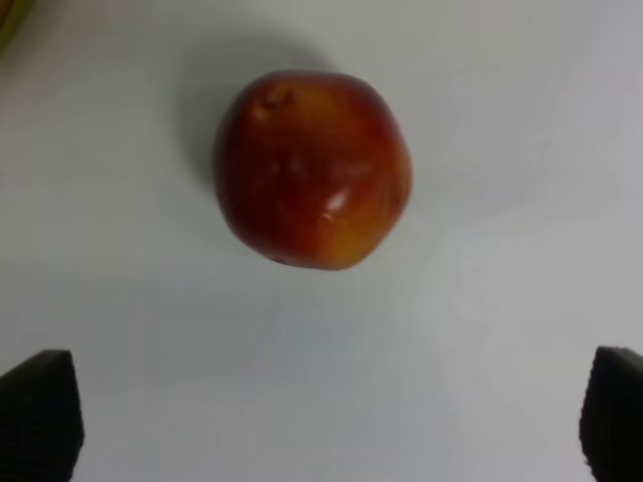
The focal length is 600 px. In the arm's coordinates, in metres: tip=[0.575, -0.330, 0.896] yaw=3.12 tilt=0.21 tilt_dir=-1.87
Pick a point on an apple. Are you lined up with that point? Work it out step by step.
Apple: at (311, 163)
Going straight down, the gripper lands at: (308, 247)
Gap right in the image ≈ -0.002 m
Gap up in the image ≈ 0.042 m
Image right, in the arm's axes = (cos(yaw), sin(yaw)) = (cos(3.12), sin(3.12)) = (-1.000, 0.022)
Image up, in the arm's axes = (-sin(yaw), cos(yaw)) = (-0.022, -1.000)
Move = gap right × image right + gap up × image up = -0.002 × (-1.000, 0.022) + 0.042 × (-0.022, -1.000) = (0.001, -0.042) m
Goal = tip + move = (0.575, -0.330) + (0.001, -0.042) = (0.576, -0.372) m
Length of the move = √(0.001² + (-0.042)²) = 0.042 m
Lined up (within 0.02 m)? 0.042 ≥ 0.02, so no
